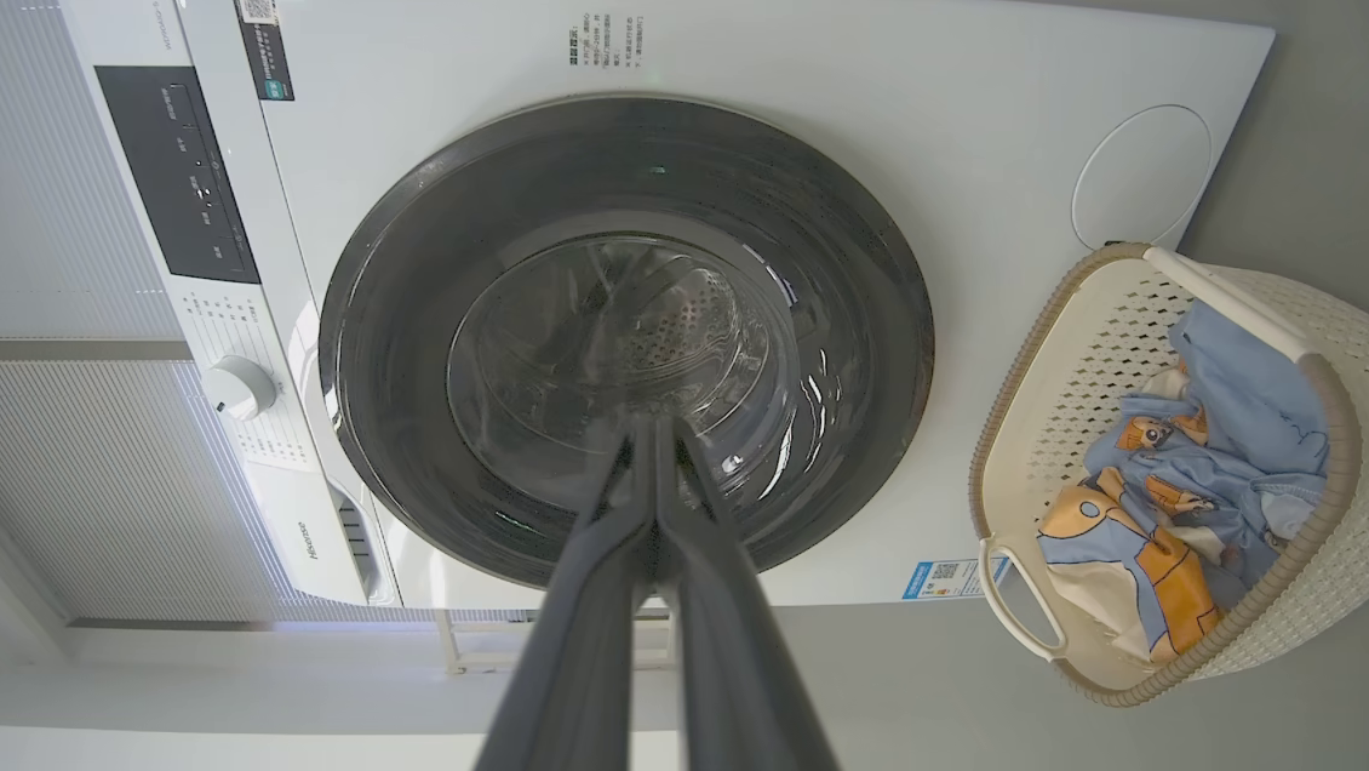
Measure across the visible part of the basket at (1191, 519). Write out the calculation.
Real span ≈ 23.8 cm
Endpoints: (1191, 261), (1191, 677)
Span in the image = 677 − 261 = 416 px
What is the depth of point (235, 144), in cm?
38.3
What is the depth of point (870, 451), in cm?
50.2
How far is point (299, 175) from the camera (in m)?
0.391
